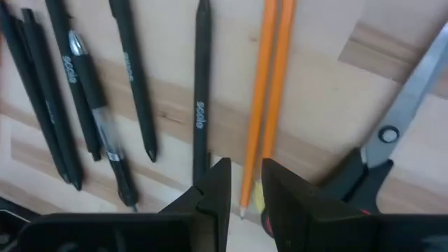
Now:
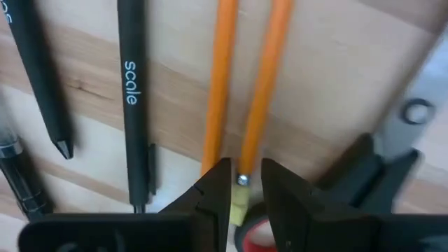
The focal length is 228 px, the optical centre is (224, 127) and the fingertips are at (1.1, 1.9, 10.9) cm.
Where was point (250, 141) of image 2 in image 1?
[267, 148]
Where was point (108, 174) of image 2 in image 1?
[178, 173]
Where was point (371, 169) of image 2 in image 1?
[359, 172]
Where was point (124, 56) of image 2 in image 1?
[196, 98]
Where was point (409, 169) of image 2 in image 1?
[387, 173]
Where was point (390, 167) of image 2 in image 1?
[372, 171]
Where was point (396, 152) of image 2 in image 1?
[376, 160]
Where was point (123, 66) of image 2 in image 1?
[196, 104]
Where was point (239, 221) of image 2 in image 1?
[261, 209]
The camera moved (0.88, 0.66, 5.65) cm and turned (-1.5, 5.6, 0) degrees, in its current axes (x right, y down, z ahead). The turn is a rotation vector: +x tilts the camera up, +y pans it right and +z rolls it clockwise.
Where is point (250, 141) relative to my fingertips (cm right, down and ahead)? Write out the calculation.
In image 1: (267, 148)
Lens distortion: small
Corrected for the turn = (267, 148) rotated by (1.5, -5.6, 0) degrees = (244, 142)
Disparity in x = 244 - 250 = -6 px, too small to triangulate
Estimated depth ≈ 10.4 cm
Right of the camera = (x - centre x) × depth / focal length = (250 - 224) × 10.4 / 228 = 1.2 cm
Down from the camera = (y - centre y) × depth / focal length = (141 - 127) × 10.4 / 228 = 0.6 cm
From the fingertips = (right, down, depth) - fingertips = (1.2, 0.6, 10.4) - (1.1, 1.9, 10.9) = (0.1, -1.3, -0.5) cm
Would closing now pinch that exact spot? maybe
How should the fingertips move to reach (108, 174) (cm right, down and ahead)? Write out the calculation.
In image 1: (178, 173)
Lens distortion: small
Corrected for the turn = (178, 173) rotated by (1.5, -5.6, 0) degrees = (155, 168)
Disparity in x = 155 - 108 = 47 px
Pixels from centre = 155 - 224 = -69 px
Depth = (focal length × move right - pixels from centre × move ahead) / disparity = (228 × 0.88 - (-69) × 5.65) / 47 = (200.64 - (-389.85)) / 47 = 590.49 / 47 = 12.6 cm
Right of the camera = (x - centre x) × depth / focal length = (108 - 224) × 12.6 / 228 = -6.4 cm
Down from the camera = (y - centre y) × depth / focal length = (174 - 127) × 12.6 / 228 = 2.6 cm
From the fingertips = (right, down, depth) - fingertips = (-6.4, 2.6, 12.6) - (1.1, 1.9, 10.9) = (-7.5, 0.7, 1.7) cm
Would closing now pinch that exact spot? no
